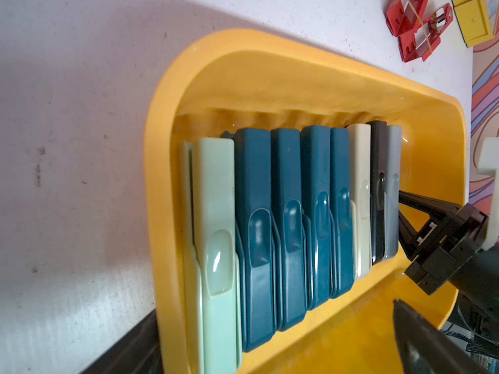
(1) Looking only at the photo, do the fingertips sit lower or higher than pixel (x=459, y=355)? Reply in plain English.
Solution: In the photo, the fingertips appear higher than pixel (x=459, y=355).
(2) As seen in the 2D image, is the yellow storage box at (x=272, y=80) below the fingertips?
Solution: No.
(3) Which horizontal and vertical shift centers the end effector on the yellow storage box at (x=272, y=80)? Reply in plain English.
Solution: About 5mm left and 83mm up.
